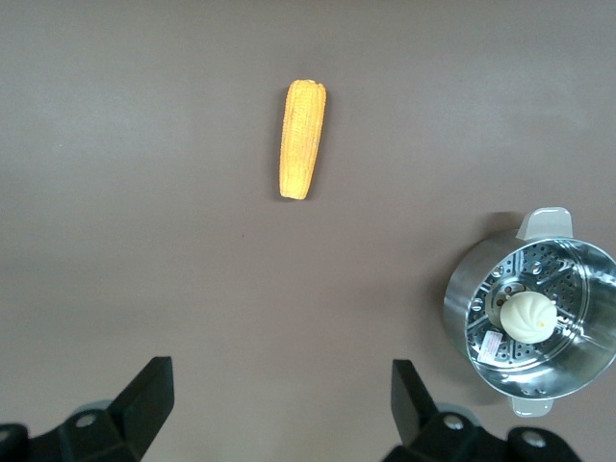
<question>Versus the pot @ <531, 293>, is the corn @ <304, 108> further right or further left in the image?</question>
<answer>Left</answer>
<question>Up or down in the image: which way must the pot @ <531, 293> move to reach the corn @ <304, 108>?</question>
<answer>Up</answer>
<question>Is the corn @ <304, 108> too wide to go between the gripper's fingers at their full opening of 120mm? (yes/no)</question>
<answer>No</answer>
